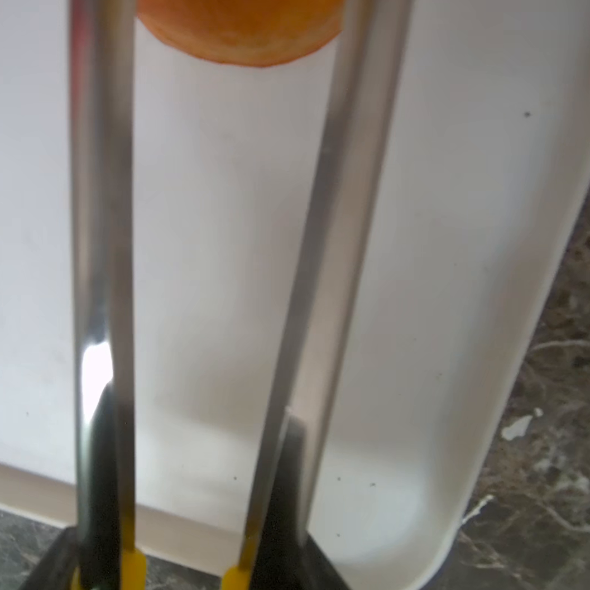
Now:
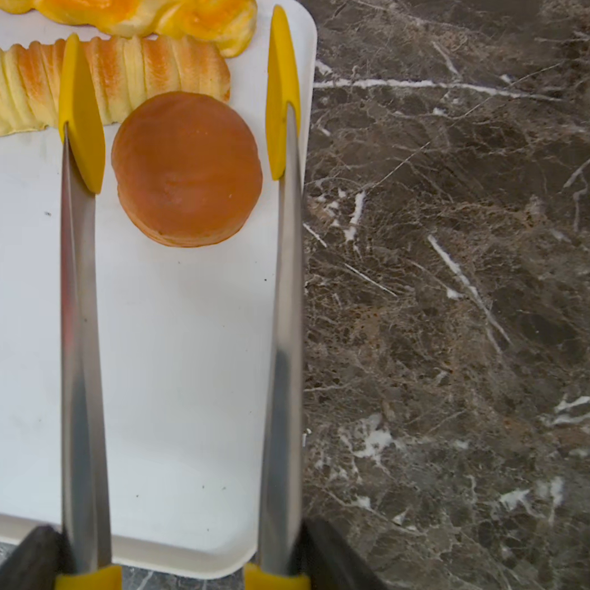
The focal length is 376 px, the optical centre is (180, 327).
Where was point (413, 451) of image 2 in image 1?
out of view
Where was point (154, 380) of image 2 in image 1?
[274, 308]
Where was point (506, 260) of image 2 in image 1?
out of view
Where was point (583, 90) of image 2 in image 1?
out of view
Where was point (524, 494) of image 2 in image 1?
out of view
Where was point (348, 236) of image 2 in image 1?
out of view
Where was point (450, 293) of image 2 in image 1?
out of view
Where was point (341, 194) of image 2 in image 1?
out of view
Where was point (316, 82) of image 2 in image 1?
out of view
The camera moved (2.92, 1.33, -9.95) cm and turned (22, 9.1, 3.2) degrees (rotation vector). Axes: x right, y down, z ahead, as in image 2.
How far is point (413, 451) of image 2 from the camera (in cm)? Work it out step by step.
Match in image 1: out of view, so can't triangulate
Depth ~ 23.3 cm
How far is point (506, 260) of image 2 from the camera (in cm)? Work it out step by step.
Match in image 1: out of view, so can't triangulate
Depth ~ 26.7 cm
